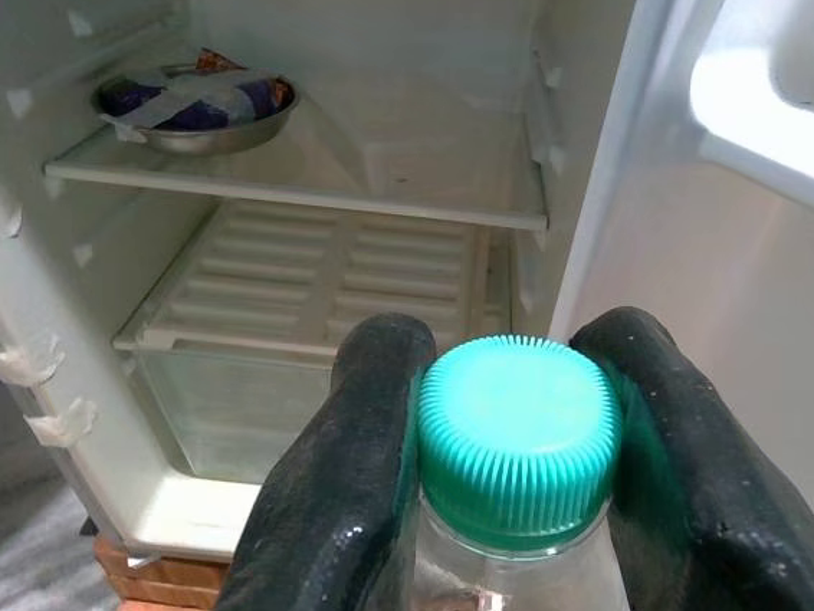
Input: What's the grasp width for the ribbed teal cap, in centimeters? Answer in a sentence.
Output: From the image, the width of the ribbed teal cap is estimated at 3cm.
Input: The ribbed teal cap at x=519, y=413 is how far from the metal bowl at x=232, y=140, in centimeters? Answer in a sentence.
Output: The metal bowl at x=232, y=140 and the ribbed teal cap at x=519, y=413 are 46cm apart.
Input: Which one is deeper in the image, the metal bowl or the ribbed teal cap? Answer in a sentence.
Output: Of the ribbed teal cap and the metal bowl, the camera is farther from the metal bowl.
